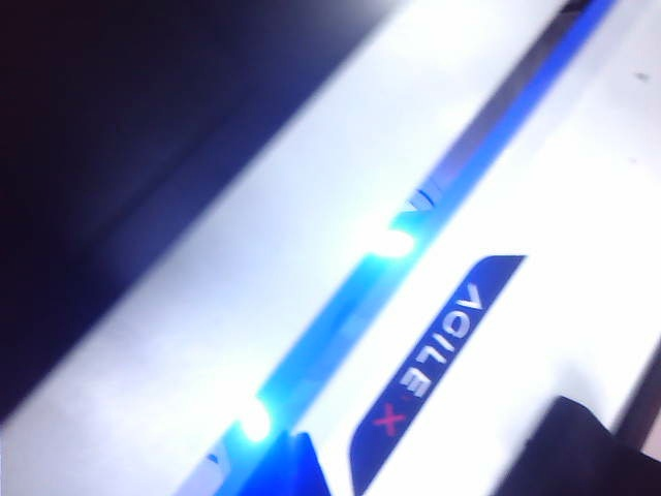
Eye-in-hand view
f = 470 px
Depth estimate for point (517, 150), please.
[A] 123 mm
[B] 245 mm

[B]

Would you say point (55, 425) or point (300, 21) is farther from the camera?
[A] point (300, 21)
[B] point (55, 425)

[B]

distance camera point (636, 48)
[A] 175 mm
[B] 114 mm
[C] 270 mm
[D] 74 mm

[C]

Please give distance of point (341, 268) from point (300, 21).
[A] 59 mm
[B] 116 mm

[B]

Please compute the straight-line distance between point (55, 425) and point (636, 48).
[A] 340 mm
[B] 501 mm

[A]

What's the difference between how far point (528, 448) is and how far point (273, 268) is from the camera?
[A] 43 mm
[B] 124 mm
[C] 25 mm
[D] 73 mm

[D]

